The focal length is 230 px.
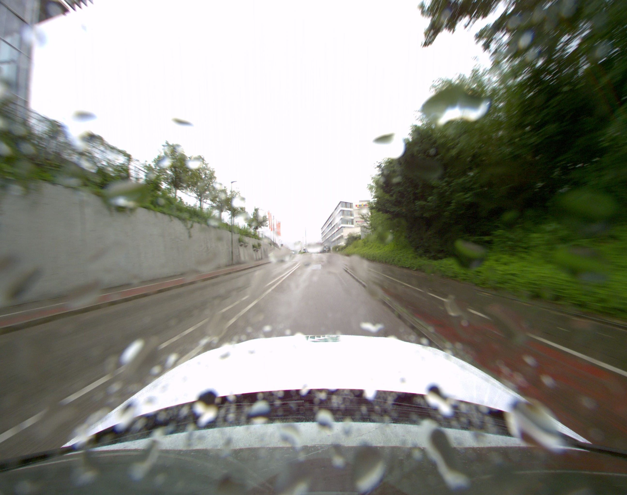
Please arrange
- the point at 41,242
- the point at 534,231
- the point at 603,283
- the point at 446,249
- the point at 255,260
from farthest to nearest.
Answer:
the point at 255,260 → the point at 446,249 → the point at 41,242 → the point at 534,231 → the point at 603,283

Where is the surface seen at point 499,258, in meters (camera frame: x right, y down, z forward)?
(5.60, 0.39, 7.25)

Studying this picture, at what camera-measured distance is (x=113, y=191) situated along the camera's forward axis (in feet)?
37.3

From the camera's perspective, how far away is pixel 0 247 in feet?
21.5

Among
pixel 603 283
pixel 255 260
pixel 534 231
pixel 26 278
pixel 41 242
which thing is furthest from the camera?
pixel 255 260

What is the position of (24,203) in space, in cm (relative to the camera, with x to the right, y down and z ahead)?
(-904, -131, 723)

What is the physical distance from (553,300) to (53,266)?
45.4 ft

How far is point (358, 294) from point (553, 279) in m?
4.51

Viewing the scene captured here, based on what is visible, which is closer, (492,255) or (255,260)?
(492,255)

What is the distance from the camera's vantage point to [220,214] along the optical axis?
27001mm

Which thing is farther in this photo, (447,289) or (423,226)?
(423,226)

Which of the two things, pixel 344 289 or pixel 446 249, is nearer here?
pixel 344 289

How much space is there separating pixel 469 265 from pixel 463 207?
4050 mm

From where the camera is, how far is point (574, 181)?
8278mm

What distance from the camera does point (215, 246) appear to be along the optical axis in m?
19.8

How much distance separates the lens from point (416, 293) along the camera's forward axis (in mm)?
6503

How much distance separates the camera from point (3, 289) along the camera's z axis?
648 cm

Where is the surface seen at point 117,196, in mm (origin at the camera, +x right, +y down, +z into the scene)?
(-10162, -2470, 11922)

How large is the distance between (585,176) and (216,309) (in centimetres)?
1260

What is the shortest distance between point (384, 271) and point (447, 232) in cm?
353

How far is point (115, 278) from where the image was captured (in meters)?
9.94

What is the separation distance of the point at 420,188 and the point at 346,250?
3040 centimetres

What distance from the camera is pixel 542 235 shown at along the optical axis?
20.7 ft
